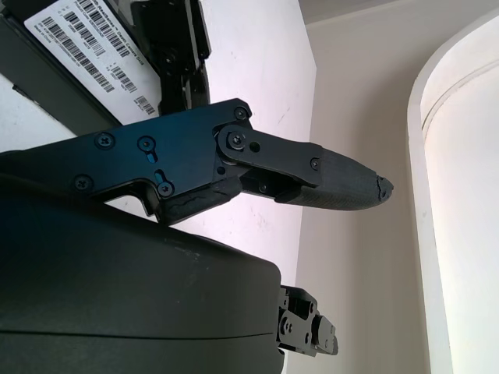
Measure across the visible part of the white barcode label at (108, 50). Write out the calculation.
True size ≈ 3.7 cm
Endpoints: (78, 80), (127, 33)
Size in the image = sqrt((127 - 78)^2 + (80 - 33)^2) = 68 px
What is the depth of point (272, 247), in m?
0.536
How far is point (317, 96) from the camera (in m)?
0.879
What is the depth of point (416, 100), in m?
0.649
